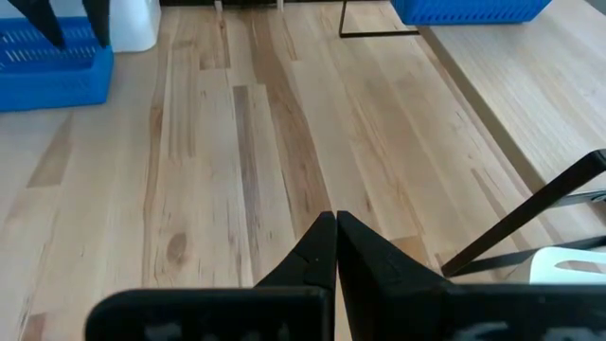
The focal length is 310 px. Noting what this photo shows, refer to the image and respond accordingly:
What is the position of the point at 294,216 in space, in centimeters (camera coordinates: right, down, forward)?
(-1.5, 4.7, 31.5)

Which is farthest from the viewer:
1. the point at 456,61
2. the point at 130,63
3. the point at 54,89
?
the point at 130,63

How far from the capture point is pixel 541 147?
192mm

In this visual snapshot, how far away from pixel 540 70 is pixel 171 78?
1.376 ft

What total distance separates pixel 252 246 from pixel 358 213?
4.46 inches

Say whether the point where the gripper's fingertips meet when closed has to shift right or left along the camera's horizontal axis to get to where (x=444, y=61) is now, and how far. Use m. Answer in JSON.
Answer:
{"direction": "right", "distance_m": 0.101}

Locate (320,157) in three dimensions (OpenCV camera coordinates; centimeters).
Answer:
(1.3, -1.4, 36.2)

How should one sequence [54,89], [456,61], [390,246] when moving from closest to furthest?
[390,246], [456,61], [54,89]

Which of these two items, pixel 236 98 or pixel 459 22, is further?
pixel 236 98

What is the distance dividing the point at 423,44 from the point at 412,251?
1.257 feet

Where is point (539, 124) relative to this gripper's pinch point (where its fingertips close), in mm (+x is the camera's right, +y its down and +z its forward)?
(144, -49, 95)

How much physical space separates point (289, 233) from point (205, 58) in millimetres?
306

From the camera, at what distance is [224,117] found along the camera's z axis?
0.39m

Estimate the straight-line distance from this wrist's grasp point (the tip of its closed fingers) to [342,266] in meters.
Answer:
0.02

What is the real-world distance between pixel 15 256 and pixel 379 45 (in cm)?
53.0

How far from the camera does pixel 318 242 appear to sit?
0.258ft

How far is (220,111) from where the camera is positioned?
394 millimetres

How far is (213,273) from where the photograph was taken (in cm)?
27.5

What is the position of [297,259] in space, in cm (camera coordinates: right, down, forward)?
(-0.3, 2.0, 6.9)

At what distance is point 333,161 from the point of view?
360 mm

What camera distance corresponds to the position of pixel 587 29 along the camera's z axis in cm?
28.5

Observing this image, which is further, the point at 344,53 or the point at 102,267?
the point at 344,53

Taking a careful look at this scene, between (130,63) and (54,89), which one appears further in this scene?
(130,63)

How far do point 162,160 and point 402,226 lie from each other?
0.27 m

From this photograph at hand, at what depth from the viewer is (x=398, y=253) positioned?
72 millimetres

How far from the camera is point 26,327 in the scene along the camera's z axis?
23.9 cm

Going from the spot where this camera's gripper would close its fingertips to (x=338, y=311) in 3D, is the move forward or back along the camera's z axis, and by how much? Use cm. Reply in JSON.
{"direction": "forward", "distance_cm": 15.6}
